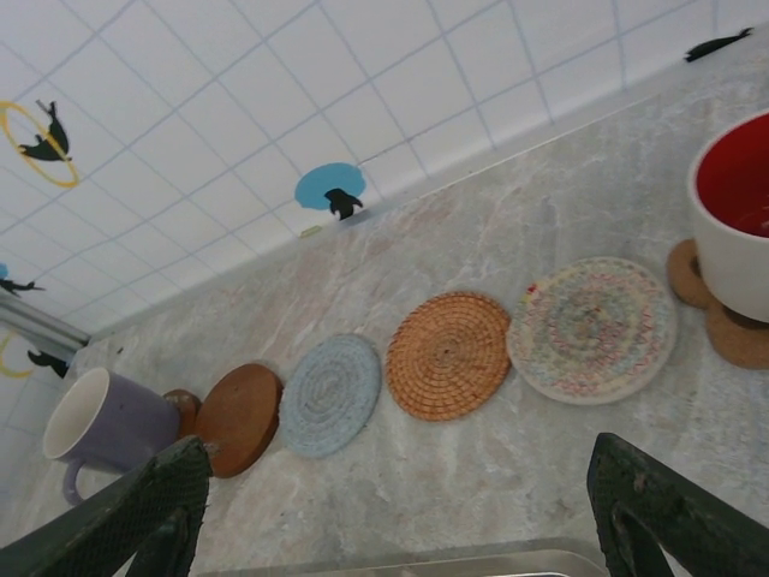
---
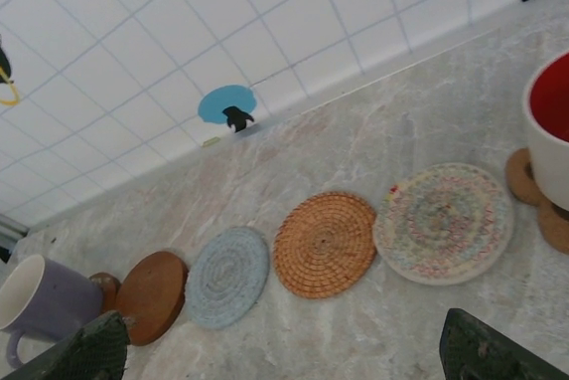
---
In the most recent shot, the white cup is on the right.
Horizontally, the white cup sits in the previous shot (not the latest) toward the right.
